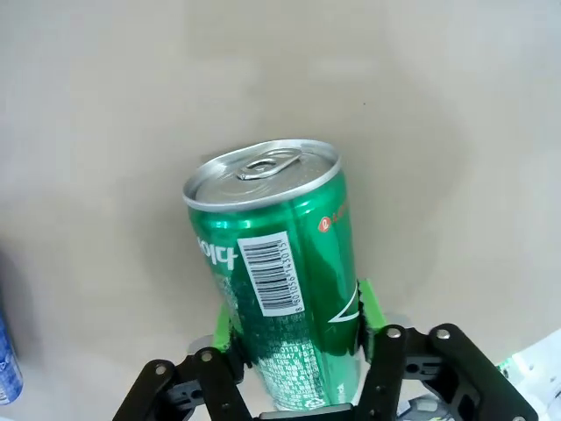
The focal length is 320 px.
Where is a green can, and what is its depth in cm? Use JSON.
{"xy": [267, 202], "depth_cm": 8.2}
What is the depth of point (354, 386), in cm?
13.0
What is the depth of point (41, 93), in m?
0.101
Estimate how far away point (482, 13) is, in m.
0.101
